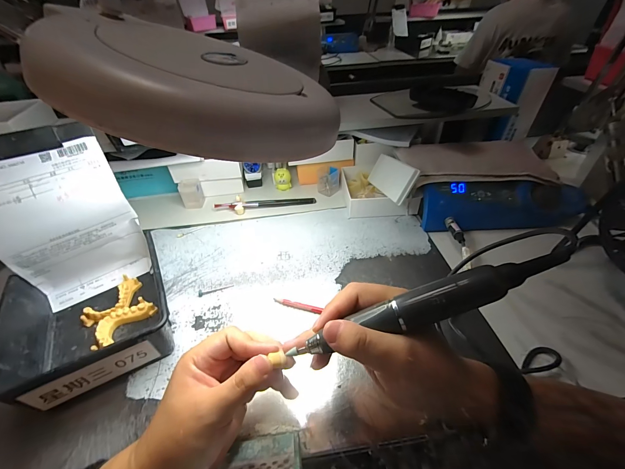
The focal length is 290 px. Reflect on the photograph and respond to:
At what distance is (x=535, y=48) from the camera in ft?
4.064

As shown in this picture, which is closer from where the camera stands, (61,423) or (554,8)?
(61,423)

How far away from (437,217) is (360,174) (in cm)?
18.0

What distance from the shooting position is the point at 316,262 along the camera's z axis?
1.453 ft

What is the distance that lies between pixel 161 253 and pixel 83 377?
0.711 ft

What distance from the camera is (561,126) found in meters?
0.597

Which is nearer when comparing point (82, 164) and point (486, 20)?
point (82, 164)

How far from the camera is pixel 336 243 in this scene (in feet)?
1.552

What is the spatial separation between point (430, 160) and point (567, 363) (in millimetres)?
335

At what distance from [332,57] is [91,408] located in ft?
5.983

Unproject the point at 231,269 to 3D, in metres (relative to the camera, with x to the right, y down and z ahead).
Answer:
(-0.124, 0.054, 0.440)

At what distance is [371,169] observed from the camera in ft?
1.915

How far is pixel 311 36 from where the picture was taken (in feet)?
1.705

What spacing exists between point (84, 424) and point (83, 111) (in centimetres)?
30.9

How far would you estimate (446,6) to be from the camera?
187.1 cm

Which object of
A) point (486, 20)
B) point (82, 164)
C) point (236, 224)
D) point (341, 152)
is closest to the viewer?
point (82, 164)

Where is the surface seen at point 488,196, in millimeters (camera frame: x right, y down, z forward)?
(287, -62, 468)

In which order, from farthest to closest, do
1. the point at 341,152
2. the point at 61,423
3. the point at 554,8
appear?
the point at 554,8 > the point at 341,152 > the point at 61,423

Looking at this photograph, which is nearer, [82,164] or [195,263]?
[82,164]

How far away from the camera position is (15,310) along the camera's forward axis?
330mm

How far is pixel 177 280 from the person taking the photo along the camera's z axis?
0.428 meters

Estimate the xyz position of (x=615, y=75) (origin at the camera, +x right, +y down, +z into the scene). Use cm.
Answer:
(55.2, -29.0, 52.4)

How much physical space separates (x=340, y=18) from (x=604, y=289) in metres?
1.989
